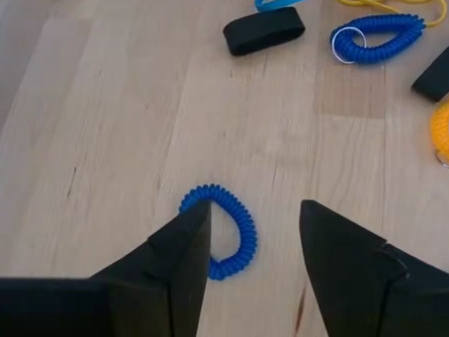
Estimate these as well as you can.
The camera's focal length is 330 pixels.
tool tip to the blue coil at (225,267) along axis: 2.4 inches.
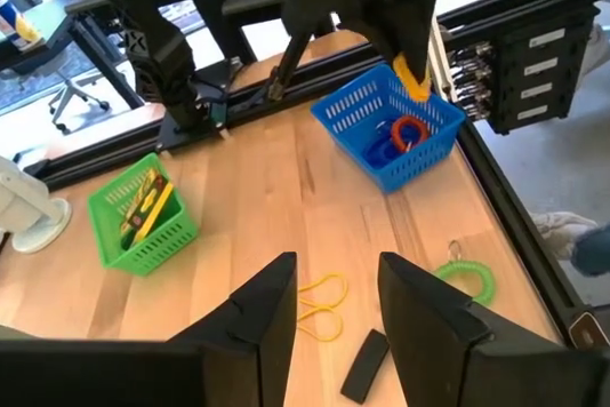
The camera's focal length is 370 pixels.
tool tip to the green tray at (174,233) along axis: 12.2 inches.
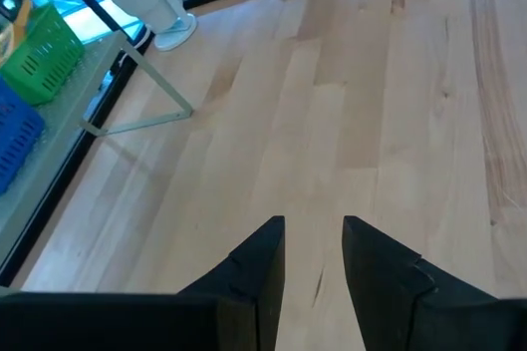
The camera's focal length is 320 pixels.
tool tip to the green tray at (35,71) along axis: 10.5 inches.
